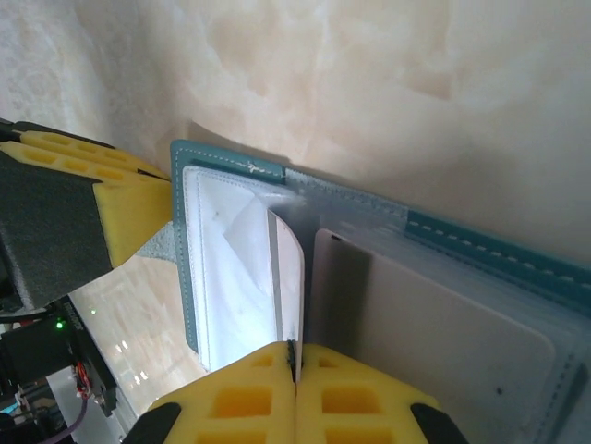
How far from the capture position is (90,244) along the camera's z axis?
138 mm

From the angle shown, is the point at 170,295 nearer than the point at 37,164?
No

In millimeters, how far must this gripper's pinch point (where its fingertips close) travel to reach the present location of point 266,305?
31

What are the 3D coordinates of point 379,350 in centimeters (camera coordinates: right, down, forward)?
(2.2, 3.2, 9.3)

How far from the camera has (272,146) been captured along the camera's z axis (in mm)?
115

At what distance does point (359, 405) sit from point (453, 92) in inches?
2.57

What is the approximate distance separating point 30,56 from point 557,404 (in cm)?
36.7

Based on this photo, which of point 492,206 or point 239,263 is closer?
point 492,206

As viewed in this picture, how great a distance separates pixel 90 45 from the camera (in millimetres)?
196

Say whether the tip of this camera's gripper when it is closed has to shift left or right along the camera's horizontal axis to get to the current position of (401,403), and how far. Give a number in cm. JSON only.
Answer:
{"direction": "right", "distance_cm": 1.8}

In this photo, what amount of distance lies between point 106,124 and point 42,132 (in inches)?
2.00

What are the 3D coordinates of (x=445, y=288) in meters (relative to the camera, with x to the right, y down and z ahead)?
(0.032, 0.013, 0.078)

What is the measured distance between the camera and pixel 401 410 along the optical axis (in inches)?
2.39

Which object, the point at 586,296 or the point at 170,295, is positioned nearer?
the point at 586,296

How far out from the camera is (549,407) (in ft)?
0.21

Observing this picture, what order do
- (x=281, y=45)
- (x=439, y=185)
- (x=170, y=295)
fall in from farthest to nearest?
1. (x=170, y=295)
2. (x=281, y=45)
3. (x=439, y=185)

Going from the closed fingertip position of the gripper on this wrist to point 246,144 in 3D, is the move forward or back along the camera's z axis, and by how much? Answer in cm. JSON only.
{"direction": "forward", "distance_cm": 3.1}

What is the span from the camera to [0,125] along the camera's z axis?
0.15 m

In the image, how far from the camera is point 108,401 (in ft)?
1.24

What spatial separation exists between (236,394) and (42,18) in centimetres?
28.6

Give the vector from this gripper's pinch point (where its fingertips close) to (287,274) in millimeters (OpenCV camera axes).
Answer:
(-3, -21, 13)

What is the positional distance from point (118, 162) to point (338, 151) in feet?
0.36

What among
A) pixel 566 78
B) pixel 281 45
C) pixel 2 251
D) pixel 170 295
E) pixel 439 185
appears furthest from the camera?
pixel 170 295

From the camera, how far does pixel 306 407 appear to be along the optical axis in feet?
0.20

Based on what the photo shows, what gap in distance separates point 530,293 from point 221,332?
0.11 meters

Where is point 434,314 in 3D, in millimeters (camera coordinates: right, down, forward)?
(31, 20, 81)

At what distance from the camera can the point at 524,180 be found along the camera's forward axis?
2.70 inches
